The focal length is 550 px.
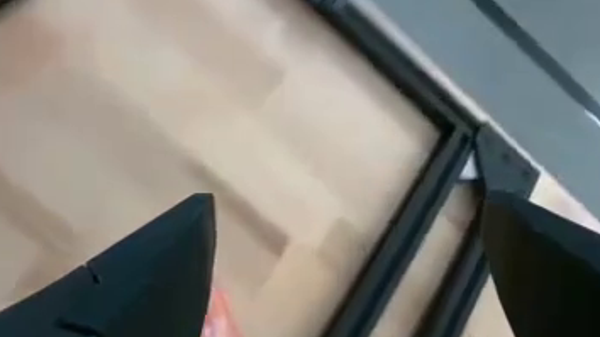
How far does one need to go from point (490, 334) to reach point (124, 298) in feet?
1.187

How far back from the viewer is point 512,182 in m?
0.398

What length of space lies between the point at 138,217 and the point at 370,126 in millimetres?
168

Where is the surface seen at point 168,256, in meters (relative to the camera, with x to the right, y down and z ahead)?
(-0.019, 0.012, 0.080)

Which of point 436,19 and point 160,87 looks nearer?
point 160,87

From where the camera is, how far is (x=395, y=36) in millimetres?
400

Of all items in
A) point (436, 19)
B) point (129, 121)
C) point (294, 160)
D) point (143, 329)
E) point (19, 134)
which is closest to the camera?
point (143, 329)

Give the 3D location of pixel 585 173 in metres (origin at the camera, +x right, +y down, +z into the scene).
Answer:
(0.868, 0.014, 1.659)

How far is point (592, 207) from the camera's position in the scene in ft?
5.353

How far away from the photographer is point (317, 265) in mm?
347

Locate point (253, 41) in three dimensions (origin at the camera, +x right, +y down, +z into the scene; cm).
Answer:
(-3.1, -8.5, 36.6)

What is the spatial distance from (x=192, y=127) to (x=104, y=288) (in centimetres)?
27.2

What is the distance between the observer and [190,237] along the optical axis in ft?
0.291

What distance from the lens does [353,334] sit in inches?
13.05

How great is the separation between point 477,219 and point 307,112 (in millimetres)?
142

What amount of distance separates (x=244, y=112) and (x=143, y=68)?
0.068 m

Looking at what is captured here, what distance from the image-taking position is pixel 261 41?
1.209ft

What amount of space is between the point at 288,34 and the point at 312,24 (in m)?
0.021

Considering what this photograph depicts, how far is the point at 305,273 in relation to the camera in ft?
1.125

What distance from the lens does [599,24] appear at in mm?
1863

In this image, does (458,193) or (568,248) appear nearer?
(568,248)

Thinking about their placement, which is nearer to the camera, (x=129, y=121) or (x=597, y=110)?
(x=129, y=121)

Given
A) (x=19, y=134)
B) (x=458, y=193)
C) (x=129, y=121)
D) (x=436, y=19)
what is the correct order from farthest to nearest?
1. (x=436, y=19)
2. (x=458, y=193)
3. (x=129, y=121)
4. (x=19, y=134)
